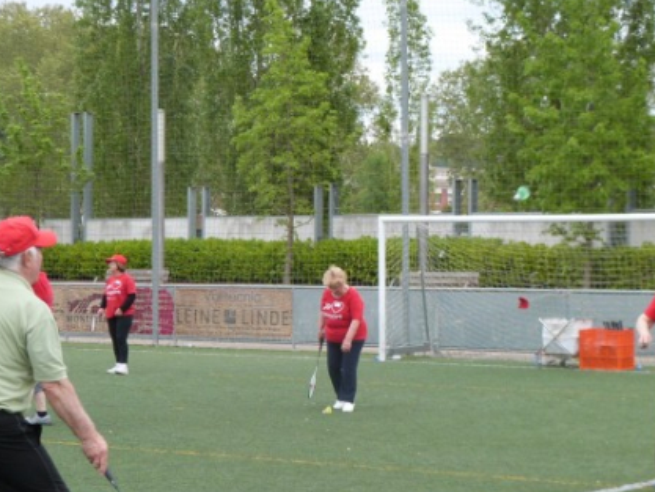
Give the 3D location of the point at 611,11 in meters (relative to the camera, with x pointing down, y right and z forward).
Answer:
(-5.66, 6.88, 34.33)

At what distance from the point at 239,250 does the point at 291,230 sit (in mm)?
1345

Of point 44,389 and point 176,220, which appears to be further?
point 176,220

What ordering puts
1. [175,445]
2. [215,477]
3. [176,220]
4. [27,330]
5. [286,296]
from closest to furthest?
[27,330]
[215,477]
[175,445]
[286,296]
[176,220]

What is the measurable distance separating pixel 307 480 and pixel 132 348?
17514 mm

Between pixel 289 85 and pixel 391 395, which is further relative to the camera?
pixel 289 85

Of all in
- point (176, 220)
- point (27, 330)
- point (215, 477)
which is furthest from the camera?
point (176, 220)

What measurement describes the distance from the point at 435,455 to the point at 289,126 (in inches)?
913

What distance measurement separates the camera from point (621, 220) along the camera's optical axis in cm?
2665

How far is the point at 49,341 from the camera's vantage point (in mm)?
6154

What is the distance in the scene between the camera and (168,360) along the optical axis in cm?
2446

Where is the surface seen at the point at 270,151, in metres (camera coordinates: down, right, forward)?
(-2.37, -1.42, 35.35)

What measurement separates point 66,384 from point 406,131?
21155 mm

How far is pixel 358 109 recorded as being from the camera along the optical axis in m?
44.0

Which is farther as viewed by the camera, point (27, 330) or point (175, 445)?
point (175, 445)

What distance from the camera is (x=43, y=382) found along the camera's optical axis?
6.17 meters

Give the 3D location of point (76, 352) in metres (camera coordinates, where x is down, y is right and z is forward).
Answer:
(2.02, -4.76, 26.43)

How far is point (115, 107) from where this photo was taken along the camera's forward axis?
36.8 m

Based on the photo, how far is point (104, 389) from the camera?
19014 millimetres

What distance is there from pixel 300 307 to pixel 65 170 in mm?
10712

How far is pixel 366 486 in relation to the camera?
420 inches

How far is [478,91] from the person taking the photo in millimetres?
36683

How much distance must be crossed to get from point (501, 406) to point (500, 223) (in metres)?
11.3
